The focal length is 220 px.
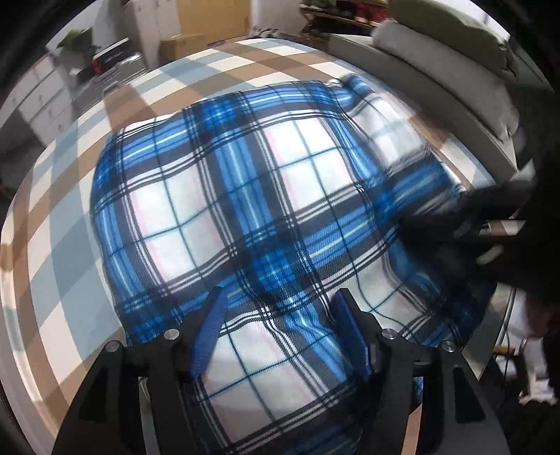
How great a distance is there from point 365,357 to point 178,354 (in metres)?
0.07

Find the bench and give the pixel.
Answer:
(52,252)

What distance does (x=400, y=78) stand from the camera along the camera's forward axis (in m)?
0.24

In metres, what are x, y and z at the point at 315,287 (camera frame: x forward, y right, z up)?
(0.128, 0.021, -0.031)

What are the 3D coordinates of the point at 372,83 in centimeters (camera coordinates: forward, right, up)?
(25.8, 14.6, 24.8)

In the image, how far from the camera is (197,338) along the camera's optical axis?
77 mm

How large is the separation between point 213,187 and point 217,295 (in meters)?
0.07

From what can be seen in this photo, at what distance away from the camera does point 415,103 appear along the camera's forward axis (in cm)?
25.1

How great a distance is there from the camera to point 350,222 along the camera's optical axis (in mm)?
133

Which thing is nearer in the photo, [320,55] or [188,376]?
[188,376]

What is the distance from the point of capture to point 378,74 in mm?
262

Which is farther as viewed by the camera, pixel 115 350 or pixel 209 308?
pixel 209 308

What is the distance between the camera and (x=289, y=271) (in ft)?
0.42

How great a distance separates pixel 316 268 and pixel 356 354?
6.0 centimetres

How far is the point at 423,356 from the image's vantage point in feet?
0.21

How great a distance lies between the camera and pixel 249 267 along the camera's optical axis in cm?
12.9

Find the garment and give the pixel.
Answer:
(245, 196)

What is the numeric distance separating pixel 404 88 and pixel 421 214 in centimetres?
28.2

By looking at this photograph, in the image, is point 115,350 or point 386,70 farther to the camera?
point 386,70
